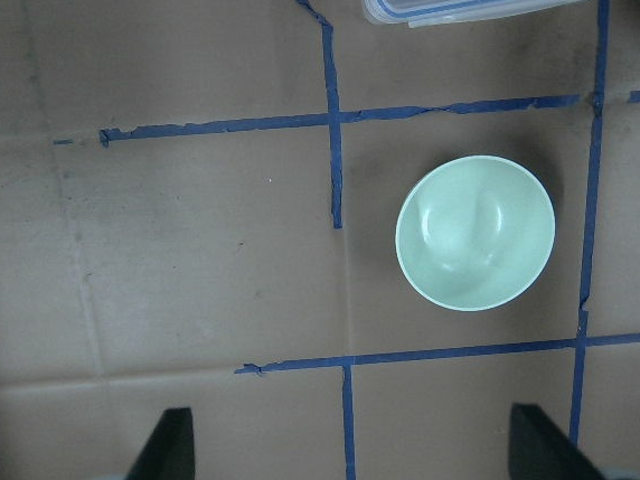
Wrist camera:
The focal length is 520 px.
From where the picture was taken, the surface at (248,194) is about 47.5 cm away.
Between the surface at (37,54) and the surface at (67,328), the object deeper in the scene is the surface at (67,328).
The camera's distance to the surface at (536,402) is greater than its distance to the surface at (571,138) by 7.4 cm.
